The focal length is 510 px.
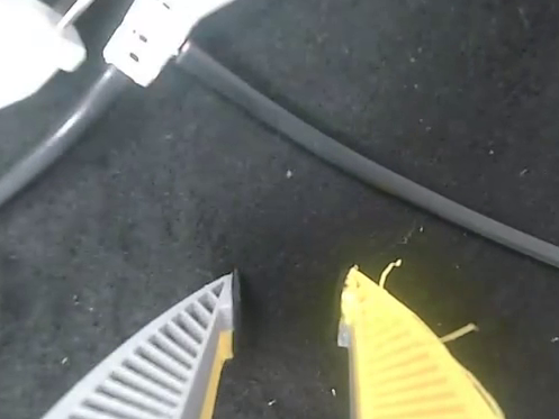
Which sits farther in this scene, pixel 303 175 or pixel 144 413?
pixel 303 175

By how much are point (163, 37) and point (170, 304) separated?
0.06 m

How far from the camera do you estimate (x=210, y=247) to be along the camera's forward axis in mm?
123

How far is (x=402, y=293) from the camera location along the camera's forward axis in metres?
0.13

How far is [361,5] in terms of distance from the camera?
0.12m

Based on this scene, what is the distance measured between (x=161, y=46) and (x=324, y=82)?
0.04 meters

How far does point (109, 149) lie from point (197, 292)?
0.123 feet

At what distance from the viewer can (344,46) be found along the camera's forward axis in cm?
11.6

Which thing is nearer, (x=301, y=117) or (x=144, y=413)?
(x=144, y=413)

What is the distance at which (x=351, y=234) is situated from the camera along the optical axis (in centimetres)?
12.5

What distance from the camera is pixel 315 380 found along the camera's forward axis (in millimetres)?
132

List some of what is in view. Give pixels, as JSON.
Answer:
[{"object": "black cable", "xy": [391, 185]}]

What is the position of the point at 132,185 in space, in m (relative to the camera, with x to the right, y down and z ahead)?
(-0.034, -0.005, 0.118)

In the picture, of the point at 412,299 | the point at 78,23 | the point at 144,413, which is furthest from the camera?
the point at 412,299

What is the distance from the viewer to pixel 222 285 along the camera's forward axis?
119 millimetres

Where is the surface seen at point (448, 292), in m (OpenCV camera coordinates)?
(0.043, 0.021, 0.131)

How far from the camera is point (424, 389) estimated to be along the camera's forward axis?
0.290ft
